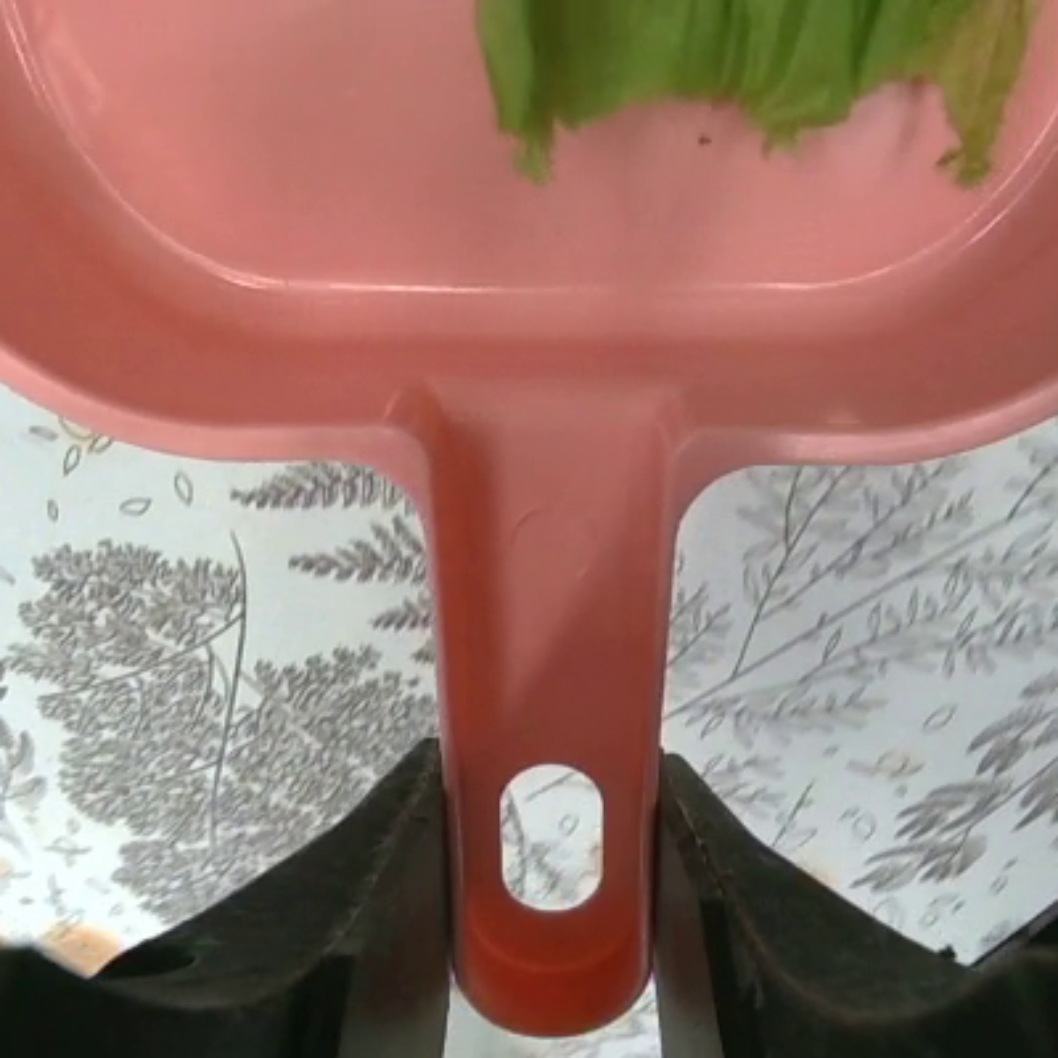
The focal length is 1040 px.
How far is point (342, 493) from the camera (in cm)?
19.5
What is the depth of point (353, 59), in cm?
12.0
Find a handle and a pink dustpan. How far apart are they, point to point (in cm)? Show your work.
Handle: pixel (551, 522), depth ≈ 11.5 cm
Pink dustpan: pixel (234, 231), depth ≈ 12.9 cm
Gap in the image plane ≈ 5.5 cm
Depth gap = 12.9 − 11.5 = 1.4 cm
Straight-line distance = √(gap in the image plane² + depth gap²) = √(5.5² + 1.4²) = 5.7 cm
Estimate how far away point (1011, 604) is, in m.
0.195
